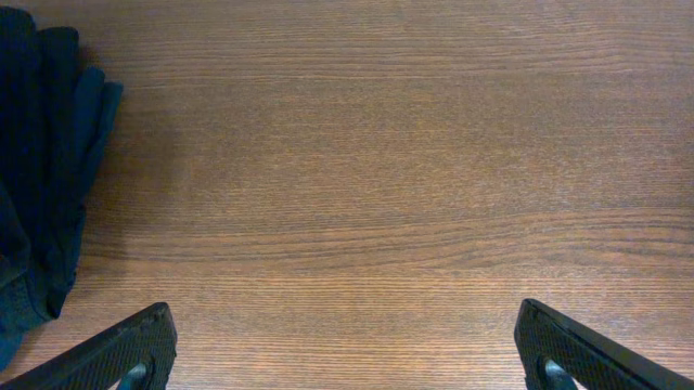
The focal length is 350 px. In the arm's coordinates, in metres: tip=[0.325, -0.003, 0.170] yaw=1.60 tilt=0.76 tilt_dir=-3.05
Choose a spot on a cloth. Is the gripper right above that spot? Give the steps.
Cloth: at (59, 103)
Spot straight below the gripper: (362, 311)
Offset right in the picture ≈ -0.241 m
Offset up in the picture ≈ 0.157 m
Picture right, in the arm's axes = (cos(yaw), sin(yaw)) = (cos(1.60), sin(1.60)) = (-0.029, 1.000)
Picture up, in the arm's axes = (-sin(yaw), cos(yaw)) = (-1.000, -0.029)
Move = offset right · picture right + offset up · picture up = -0.241 · (-0.029, 1.000) + 0.157 · (-1.000, -0.029) = (-0.150, -0.246) m
New position = tip + move = (0.325, -0.003) + (-0.150, -0.246) = (0.175, -0.249) m
Distance to move = √((-0.150)² + (-0.246)²) = 0.288 m
Lined up (within 0.02 m)? 0.288 ≥ 0.02, so no
